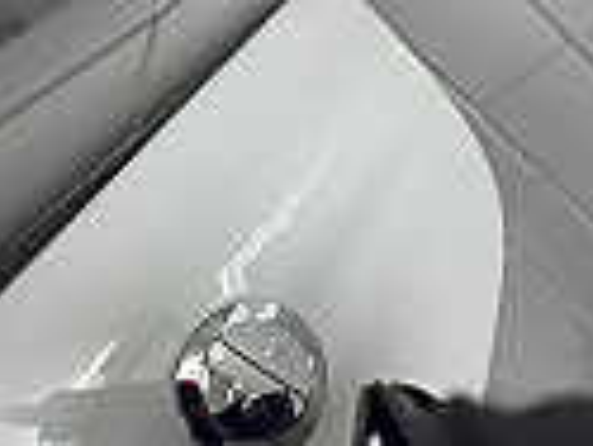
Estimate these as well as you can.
**distance from camera to point (590, 272), in cm? Tell me briefly.**
Maybe 39.1cm.

**Guess how far point (415, 26) is from the lens. [cm] Tell me briefly.**
It's about 34.7cm away.

**Tell me the distance from the viewpoint to point (519, 187). [cm] Tell me briefly.**
Looks like 37.9cm.

**Please report the distance between the lens and point (566, 343). [cm] Tell me briefly.**
About 46.8cm.

